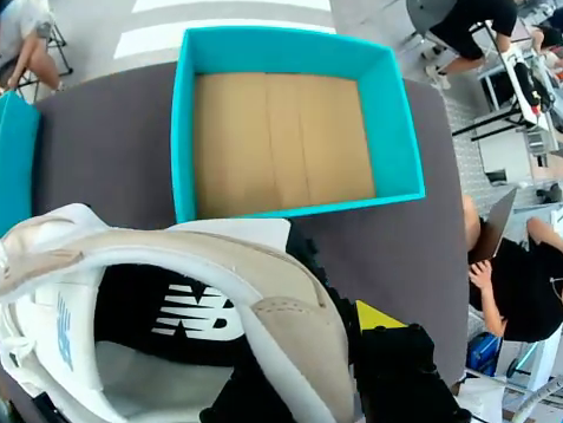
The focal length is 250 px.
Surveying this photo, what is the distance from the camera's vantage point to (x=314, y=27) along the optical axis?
1.355 meters

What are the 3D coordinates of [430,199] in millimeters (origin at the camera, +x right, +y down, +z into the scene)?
(362, -31, 532)

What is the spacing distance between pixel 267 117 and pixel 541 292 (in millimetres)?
1137

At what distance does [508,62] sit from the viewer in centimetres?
83.5

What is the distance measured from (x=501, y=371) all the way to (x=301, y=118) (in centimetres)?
366.2

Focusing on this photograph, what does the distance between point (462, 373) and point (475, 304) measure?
47.7 centimetres

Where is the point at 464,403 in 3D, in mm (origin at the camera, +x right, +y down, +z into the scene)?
(1241, 1473, 1045)

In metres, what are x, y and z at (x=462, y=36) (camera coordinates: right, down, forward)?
(1.051, -1.140, 0.958)

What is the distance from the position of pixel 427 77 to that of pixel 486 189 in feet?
3.816

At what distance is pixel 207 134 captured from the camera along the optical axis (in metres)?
0.420

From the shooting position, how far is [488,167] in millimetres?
1642

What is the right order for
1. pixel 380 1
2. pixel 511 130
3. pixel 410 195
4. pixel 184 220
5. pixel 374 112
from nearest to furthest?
pixel 184 220 < pixel 410 195 < pixel 374 112 < pixel 511 130 < pixel 380 1

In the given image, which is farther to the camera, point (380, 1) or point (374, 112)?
point (380, 1)

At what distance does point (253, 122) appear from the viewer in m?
0.440

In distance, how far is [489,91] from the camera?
176.3 centimetres

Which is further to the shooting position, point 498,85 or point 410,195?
point 498,85

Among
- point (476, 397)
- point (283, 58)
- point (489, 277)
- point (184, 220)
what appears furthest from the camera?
point (476, 397)

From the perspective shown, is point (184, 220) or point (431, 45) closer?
point (184, 220)

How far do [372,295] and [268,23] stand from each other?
164.0 cm

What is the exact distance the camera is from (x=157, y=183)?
40.1 centimetres

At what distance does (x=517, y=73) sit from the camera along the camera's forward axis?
0.828m

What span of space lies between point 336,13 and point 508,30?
4.041 feet

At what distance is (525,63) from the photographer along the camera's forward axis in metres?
0.866
